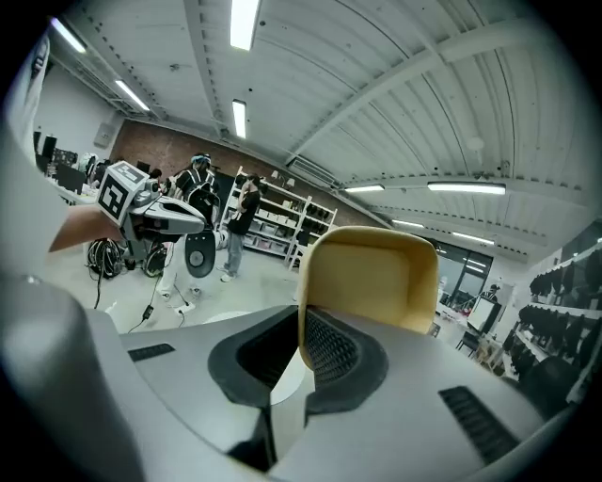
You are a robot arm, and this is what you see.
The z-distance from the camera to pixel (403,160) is 2.22 m.
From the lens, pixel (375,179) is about 3.52 m away.
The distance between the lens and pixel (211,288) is 1.87 m.
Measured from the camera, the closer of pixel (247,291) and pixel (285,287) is pixel (247,291).
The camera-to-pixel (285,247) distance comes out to 4.45 m.
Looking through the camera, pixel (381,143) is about 2.10 m away.
